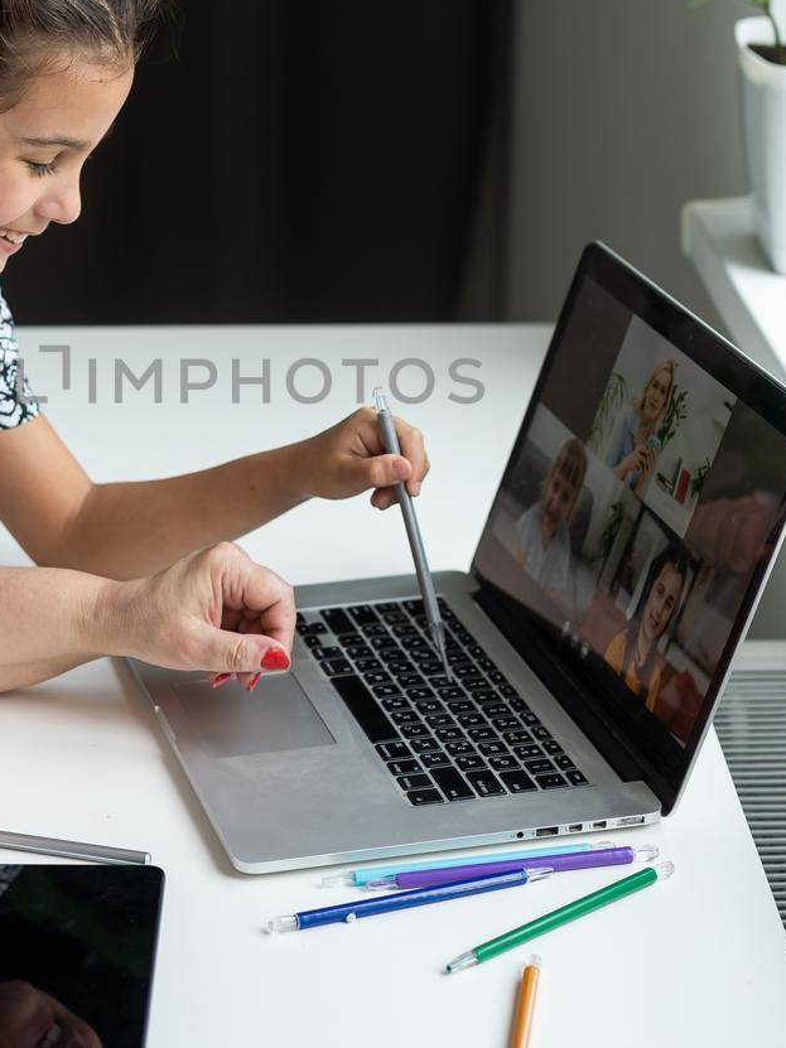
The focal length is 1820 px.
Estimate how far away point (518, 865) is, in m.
0.91
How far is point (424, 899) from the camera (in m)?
0.89
